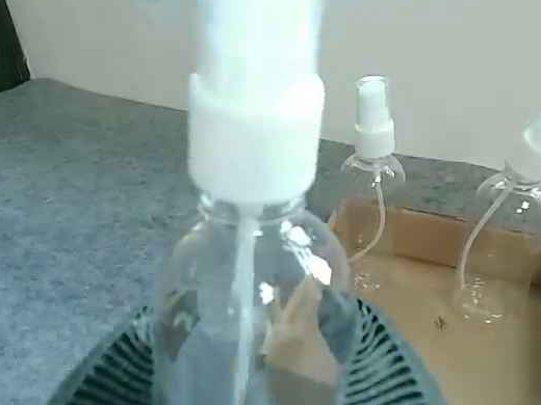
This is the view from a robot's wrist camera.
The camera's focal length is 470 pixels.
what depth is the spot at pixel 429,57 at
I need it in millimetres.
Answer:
421 mm, roughly.
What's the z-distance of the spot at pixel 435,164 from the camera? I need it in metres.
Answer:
0.455 m.
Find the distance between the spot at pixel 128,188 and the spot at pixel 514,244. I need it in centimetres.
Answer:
Estimated: 33.0 cm.
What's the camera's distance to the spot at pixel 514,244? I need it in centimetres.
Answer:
Its depth is about 27.5 cm.
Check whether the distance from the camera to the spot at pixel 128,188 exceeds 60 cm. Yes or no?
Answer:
no
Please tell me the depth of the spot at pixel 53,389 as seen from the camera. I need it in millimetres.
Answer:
Looks like 270 mm.
